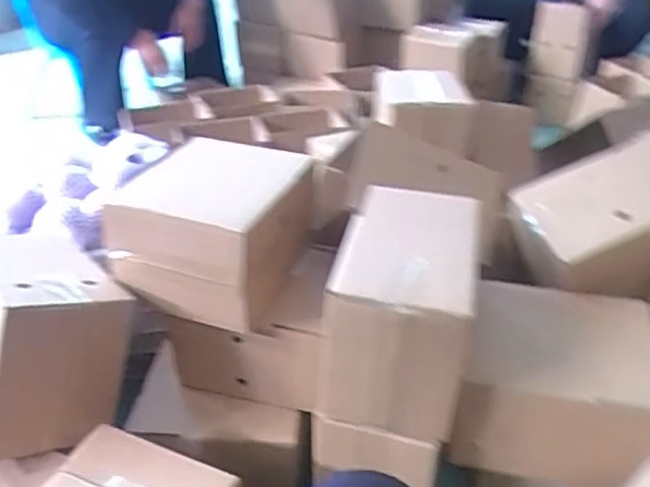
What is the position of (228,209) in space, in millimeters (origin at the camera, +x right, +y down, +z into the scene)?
(-179, -63, 1197)

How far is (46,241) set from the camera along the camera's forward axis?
95.2cm

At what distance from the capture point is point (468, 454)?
857mm

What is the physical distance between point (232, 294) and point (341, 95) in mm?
1255

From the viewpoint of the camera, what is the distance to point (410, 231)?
2.666 ft

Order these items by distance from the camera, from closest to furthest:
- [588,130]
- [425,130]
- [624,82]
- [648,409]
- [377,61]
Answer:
[648,409] < [425,130] < [588,130] < [624,82] < [377,61]

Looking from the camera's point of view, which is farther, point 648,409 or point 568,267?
point 568,267

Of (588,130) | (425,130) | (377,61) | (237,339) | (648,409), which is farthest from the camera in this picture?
(377,61)

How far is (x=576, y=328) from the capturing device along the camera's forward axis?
33.14 inches

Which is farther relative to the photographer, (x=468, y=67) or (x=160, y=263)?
(x=468, y=67)

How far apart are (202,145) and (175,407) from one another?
17.06 inches

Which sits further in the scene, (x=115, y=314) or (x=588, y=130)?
(x=588, y=130)

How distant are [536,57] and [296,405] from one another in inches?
79.51

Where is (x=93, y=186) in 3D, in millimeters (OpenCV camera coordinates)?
(-436, -108, 1218)

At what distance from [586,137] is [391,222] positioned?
100.8cm

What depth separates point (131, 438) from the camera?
2.679ft

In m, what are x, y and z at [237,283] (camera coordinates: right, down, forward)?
(-0.111, 0.050, 0.817)

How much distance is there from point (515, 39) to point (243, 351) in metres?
2.019

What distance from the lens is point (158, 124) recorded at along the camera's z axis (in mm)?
1761

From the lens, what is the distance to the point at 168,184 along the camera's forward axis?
1.207 meters

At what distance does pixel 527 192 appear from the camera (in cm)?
101.1

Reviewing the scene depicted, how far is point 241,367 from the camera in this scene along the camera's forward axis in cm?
96.0

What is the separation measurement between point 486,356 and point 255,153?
50.6cm
